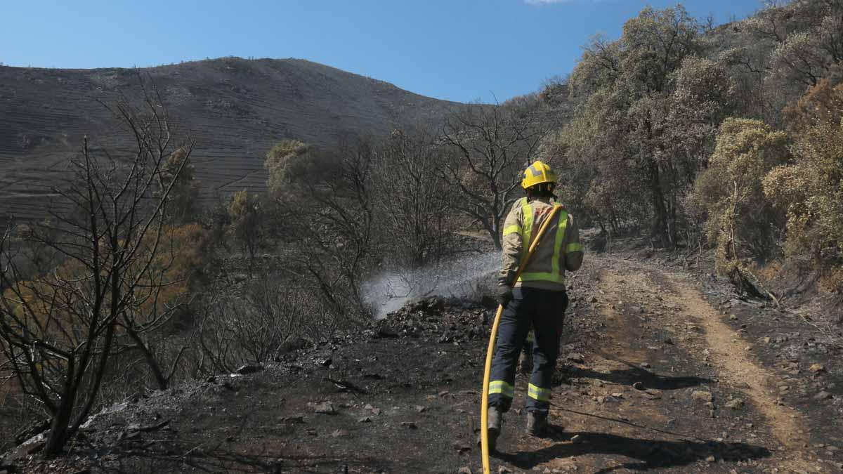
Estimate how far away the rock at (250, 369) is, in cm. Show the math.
Opposite edges: (234, 372), (263, 366)
Physical span ≈ 32.2 cm
Span in pixels = √((263 - 234)² + (372 - 366)²) = 30 px
Focal length ≈ 540 px
Distance from the camera = focal length · physical span / span in pixels = 540 · 32.2 / 30 = 579.6 cm
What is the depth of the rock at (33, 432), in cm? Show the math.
Opposite edges: (13, 441), (50, 421)
Physical span ≈ 37.5 cm
Span in pixels = √((50 - 13)² + (441 - 421)²) = 42 px
Distance from the camera = focal length · physical span / span in pixels = 540 · 37.5 / 42 = 482.1 cm
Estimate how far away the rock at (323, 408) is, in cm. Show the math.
Opposite edges: (308, 406), (334, 406)
Physical span ≈ 24.5 cm
Span in pixels = 334 - 308 = 26 px
Distance from the camera = focal length · physical span / span in pixels = 540 · 24.5 / 26 = 508.8 cm
